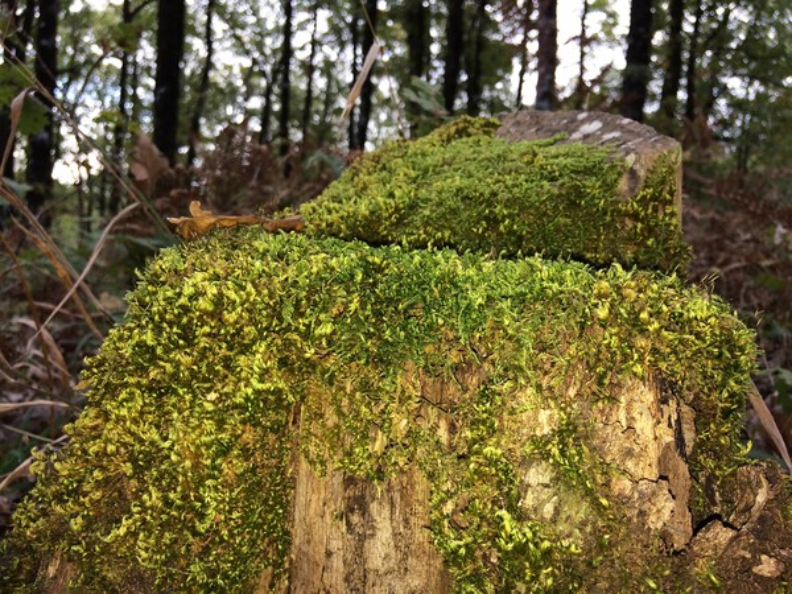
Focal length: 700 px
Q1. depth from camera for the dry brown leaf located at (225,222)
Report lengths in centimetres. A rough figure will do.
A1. 45 centimetres

